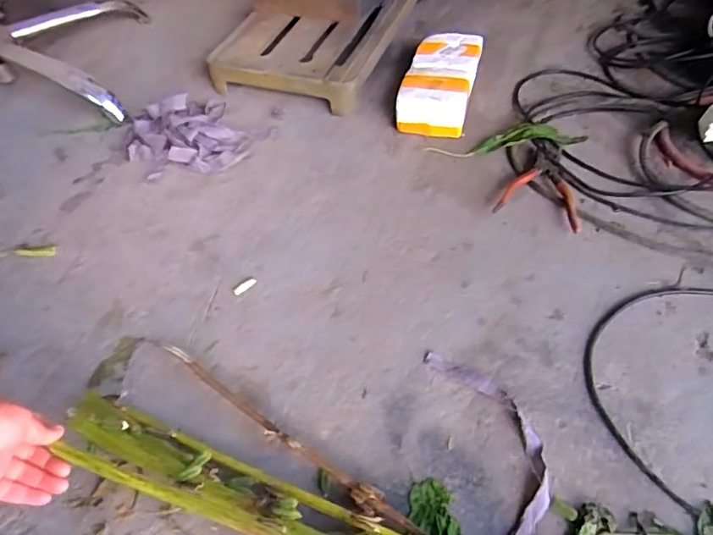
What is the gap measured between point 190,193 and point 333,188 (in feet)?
0.78

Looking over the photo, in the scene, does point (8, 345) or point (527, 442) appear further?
point (8, 345)

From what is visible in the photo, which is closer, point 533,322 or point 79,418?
point 79,418

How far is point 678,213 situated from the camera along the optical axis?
82.8 centimetres

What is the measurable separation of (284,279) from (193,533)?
34.3 centimetres

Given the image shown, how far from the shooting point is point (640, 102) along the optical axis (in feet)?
3.19

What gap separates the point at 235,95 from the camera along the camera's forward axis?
3.544 ft

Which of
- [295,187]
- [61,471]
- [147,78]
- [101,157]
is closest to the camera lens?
[61,471]

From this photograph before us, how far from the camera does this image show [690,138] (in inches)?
36.29

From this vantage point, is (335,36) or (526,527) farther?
(335,36)

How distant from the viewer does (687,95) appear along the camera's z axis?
98.1 cm

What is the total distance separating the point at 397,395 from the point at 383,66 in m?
0.74

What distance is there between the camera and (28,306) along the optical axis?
80.5cm

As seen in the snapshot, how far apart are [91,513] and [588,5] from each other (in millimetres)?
1343

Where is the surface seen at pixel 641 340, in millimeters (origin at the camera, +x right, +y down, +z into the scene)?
(357, 92, 698)

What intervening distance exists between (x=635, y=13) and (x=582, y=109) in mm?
396

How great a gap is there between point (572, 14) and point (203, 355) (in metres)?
1.09

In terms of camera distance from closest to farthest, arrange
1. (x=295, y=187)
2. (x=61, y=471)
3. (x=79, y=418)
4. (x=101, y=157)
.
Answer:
(x=61, y=471) → (x=79, y=418) → (x=295, y=187) → (x=101, y=157)

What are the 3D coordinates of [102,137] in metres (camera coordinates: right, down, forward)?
(-0.481, -0.246, 1.054)

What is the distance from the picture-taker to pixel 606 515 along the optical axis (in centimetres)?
56.7

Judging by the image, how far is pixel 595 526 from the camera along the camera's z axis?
56.0 centimetres

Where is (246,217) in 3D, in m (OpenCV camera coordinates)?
(-0.170, -0.078, 0.866)

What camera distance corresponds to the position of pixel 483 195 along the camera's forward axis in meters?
0.89
